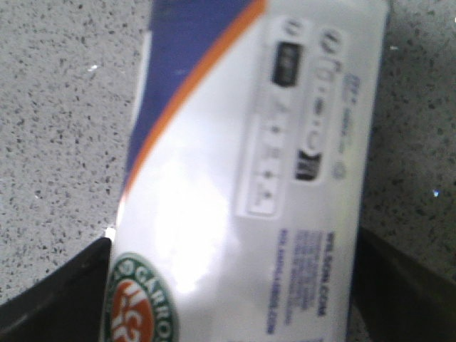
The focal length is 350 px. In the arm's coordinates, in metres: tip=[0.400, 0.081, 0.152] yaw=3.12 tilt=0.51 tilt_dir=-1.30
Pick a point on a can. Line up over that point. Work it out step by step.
Can: at (250, 177)
Where the gripper would land: (234, 259)
Error right in the picture ≈ 0.011 m
Error up in the picture ≈ 0.023 m
Picture right, in the arm's axes = (cos(yaw), sin(yaw)) = (cos(3.12), sin(3.12)) = (-1.000, 0.022)
Picture up, in the arm's axes = (-sin(yaw), cos(yaw)) = (-0.022, -1.000)
Move = error right × picture right + error up × picture up = 0.011 × (-1.000, 0.022) + 0.023 × (-0.022, -1.000) = (-0.012, -0.023) m
Goal = tip + move = (0.400, 0.081) + (-0.012, -0.023) = (0.388, 0.058) m
Distance to move = √((-0.012)² + (-0.023)²) = 0.026 m
Already lined up (within 0.02 m)? 0.026 ≥ 0.02, so no
